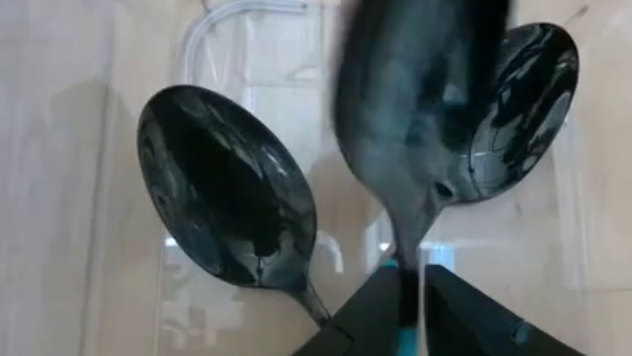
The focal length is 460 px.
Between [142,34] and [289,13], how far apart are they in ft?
0.167

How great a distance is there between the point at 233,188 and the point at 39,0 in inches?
3.92

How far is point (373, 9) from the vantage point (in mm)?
86

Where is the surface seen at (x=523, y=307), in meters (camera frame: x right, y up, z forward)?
(0.074, -0.046, 0.152)

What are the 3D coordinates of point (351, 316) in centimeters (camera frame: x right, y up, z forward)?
(0.6, -2.3, 7.5)

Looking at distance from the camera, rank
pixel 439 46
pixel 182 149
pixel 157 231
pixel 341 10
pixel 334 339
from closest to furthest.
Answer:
pixel 334 339, pixel 439 46, pixel 182 149, pixel 157 231, pixel 341 10

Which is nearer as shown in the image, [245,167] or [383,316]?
[383,316]

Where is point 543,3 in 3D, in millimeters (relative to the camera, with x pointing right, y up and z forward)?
(94, 72, 181)

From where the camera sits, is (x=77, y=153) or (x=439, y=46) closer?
(x=439, y=46)

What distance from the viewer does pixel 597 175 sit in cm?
16.6

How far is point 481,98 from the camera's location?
93 millimetres

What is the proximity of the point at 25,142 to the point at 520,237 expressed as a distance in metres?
0.169

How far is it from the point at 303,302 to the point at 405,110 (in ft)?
0.261

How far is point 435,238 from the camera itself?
0.155 meters

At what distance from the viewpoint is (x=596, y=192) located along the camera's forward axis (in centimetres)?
16.4

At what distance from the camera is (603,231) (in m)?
0.161

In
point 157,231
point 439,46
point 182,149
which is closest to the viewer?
point 439,46

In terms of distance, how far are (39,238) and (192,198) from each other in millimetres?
57

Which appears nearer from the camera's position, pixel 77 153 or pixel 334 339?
pixel 334 339

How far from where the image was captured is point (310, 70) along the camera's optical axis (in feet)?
0.545

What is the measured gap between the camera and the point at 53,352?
0.457 ft

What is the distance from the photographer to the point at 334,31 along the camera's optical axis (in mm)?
170

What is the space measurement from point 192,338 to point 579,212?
14.5 cm
